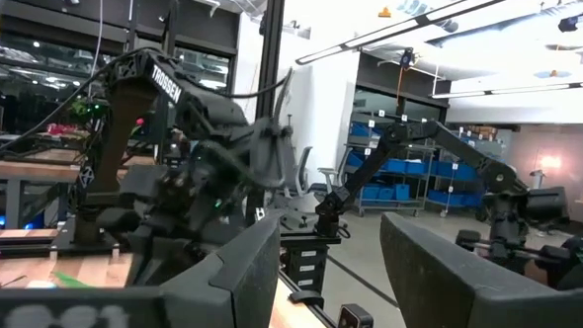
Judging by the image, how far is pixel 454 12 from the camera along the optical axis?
2602 millimetres

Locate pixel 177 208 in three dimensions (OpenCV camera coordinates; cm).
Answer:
(-11.0, 4.4, 31.3)

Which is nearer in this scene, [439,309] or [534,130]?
[439,309]

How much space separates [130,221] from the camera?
1.157 ft

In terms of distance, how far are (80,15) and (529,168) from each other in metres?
6.633

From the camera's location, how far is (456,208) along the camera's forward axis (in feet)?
18.797

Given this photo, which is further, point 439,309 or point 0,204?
point 0,204

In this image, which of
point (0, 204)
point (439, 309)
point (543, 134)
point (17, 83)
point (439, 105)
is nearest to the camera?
point (439, 309)

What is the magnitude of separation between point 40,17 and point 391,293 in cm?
475.4

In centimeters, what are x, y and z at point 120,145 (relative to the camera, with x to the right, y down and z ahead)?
(-32.0, -3.4, 60.8)

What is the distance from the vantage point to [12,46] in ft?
12.100

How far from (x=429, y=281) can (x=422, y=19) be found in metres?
3.288

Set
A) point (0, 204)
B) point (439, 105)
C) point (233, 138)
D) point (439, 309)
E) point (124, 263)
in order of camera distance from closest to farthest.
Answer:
point (439, 309), point (233, 138), point (124, 263), point (0, 204), point (439, 105)

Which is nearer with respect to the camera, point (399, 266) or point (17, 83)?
point (399, 266)

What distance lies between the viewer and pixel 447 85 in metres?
5.631

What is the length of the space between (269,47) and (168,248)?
0.623 metres

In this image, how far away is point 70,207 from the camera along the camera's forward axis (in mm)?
662

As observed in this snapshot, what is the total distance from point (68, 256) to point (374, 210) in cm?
508.3

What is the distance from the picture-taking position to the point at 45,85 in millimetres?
3782

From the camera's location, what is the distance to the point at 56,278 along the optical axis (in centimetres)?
56.8

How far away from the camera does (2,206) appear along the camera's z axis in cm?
207.6

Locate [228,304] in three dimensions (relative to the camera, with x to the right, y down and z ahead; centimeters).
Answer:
(-1.1, 2.5, 5.6)

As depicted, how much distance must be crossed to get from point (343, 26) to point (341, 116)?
1.190 meters
